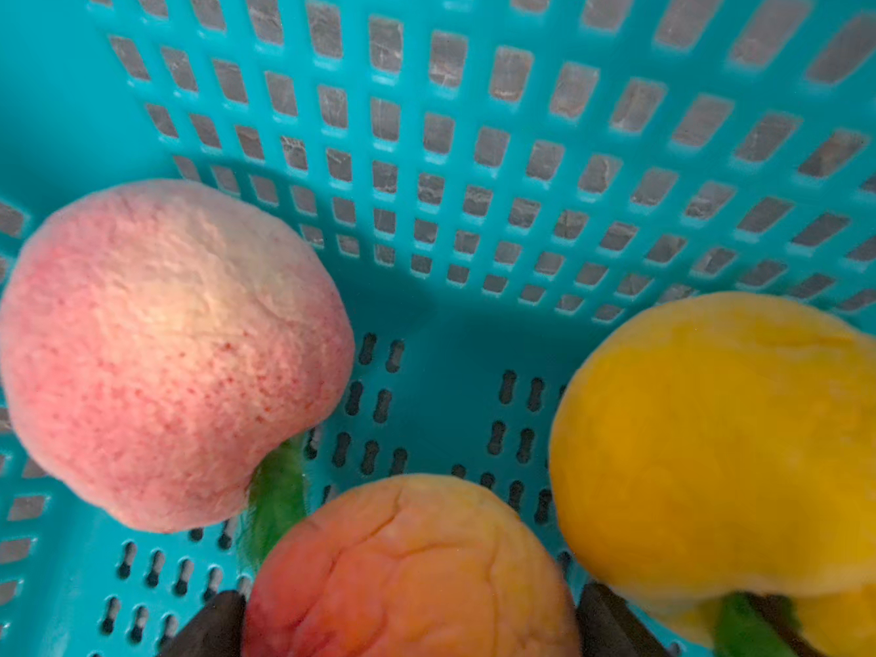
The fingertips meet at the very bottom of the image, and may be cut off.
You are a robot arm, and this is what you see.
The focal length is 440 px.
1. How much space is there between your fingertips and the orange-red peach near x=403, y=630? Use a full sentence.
The orange-red peach near x=403, y=630 is located 1.1in from the end effector's fingertips.
